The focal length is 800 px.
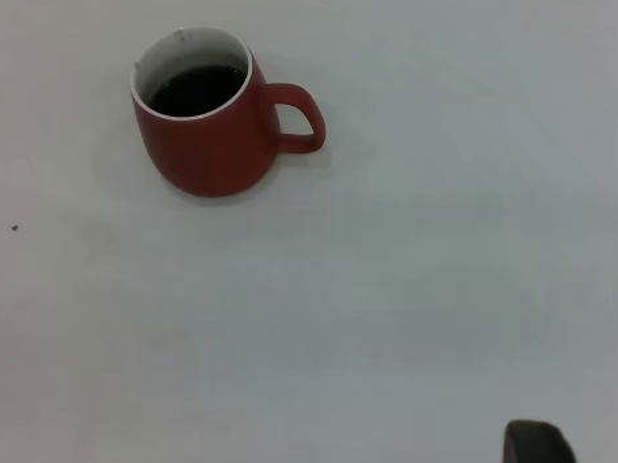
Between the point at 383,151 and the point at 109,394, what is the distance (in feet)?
0.830

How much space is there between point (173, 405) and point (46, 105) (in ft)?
0.890

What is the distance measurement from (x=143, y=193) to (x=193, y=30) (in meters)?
0.119

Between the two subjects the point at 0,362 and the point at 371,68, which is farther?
the point at 371,68

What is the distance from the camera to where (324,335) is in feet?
1.683

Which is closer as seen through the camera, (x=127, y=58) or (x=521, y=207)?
(x=521, y=207)

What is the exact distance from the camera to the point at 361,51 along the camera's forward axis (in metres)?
0.633

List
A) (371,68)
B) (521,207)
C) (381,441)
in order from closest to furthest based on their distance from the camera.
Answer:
1. (381,441)
2. (521,207)
3. (371,68)

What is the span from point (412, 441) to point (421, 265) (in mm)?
120

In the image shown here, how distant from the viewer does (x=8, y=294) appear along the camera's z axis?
1.800 ft

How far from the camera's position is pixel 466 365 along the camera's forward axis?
1.622ft

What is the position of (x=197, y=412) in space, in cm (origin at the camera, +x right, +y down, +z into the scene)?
(-6.9, 11.2, 49.4)

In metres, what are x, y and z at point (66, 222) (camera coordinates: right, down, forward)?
(-0.171, -0.006, 0.575)

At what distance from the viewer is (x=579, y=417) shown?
18.56 inches

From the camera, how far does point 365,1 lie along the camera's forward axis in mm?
660

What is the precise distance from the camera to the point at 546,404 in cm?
47.7

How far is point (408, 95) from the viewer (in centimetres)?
60.7

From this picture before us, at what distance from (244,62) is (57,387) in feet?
0.803

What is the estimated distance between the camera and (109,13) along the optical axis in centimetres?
67.5

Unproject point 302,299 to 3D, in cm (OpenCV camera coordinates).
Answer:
(-0.4, 4.5, 52.7)

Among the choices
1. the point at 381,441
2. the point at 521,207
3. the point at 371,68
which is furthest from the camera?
the point at 371,68

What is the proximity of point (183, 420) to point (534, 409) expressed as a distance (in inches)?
8.44

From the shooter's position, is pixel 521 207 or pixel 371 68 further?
pixel 371 68
